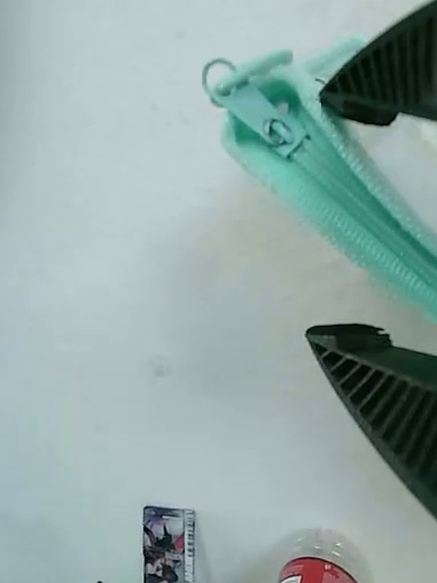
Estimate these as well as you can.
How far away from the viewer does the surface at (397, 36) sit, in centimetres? About 9.6 cm from the camera.
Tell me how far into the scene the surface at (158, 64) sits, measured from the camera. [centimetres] Around 33.6 cm.
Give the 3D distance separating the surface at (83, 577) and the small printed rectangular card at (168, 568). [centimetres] They're about 9.7 cm apart.
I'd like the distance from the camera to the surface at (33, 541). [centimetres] About 49.4 cm from the camera.
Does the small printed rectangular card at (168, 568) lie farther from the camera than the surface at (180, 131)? Yes
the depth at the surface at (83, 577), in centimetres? The surface at (83, 577) sits about 48.8 cm away.
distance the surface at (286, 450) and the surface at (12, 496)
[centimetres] Estimated: 27.0 cm.
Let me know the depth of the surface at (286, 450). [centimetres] Maybe 38.5 cm.
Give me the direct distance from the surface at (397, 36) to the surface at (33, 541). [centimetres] ~53.0 cm
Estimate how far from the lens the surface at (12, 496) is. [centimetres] Roughly 48.5 cm.
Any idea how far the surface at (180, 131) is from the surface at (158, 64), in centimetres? Around 4.3 cm.
